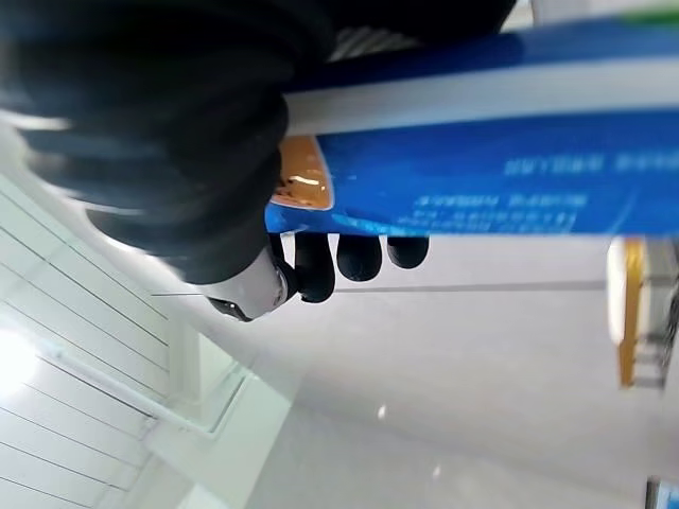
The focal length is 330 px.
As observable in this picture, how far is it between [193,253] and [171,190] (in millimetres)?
20

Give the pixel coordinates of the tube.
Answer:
(509, 169)

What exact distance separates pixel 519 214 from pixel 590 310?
0.629m

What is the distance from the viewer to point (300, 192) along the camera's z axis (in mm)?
97

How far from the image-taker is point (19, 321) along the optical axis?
1588mm

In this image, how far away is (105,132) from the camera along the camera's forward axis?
0.170ft

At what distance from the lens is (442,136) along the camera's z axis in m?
0.085

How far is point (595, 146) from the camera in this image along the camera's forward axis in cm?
7.5

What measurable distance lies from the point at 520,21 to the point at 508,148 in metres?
0.361

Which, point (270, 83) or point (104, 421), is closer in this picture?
point (270, 83)

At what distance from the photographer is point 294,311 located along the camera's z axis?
3.382ft

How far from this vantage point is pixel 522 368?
0.785 m

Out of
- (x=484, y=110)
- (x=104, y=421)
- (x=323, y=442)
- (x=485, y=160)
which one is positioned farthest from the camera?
(x=104, y=421)

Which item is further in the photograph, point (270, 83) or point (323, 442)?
point (323, 442)

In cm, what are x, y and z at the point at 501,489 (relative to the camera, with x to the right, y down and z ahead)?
(62.7, 76.7, 118.2)

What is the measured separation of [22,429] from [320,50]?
241.6 cm

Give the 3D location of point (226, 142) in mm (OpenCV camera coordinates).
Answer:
(-18, -24, 62)

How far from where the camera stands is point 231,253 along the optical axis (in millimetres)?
85
